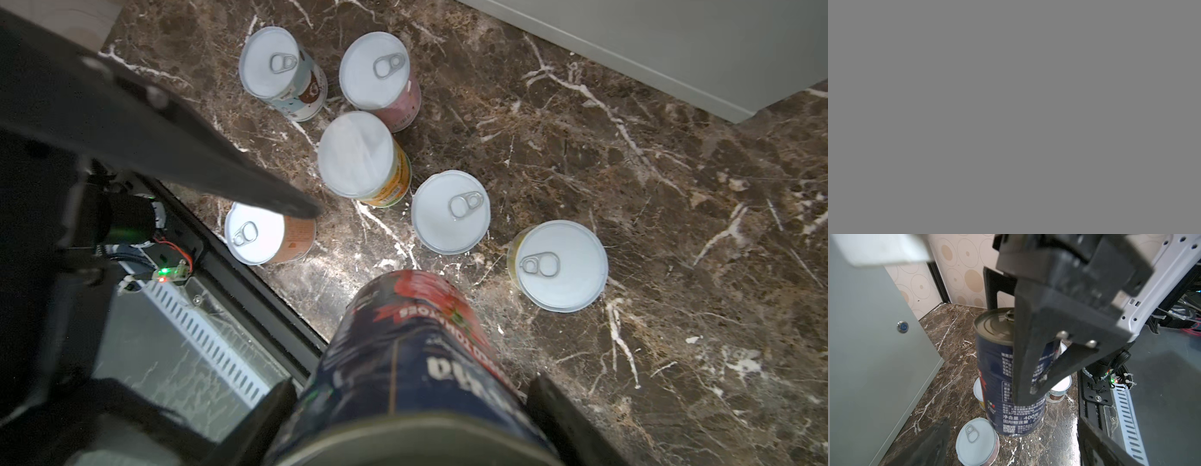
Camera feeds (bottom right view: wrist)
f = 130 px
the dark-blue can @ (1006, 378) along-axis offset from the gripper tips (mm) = 15
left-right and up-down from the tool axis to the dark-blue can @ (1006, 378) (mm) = 4 left, 27 up
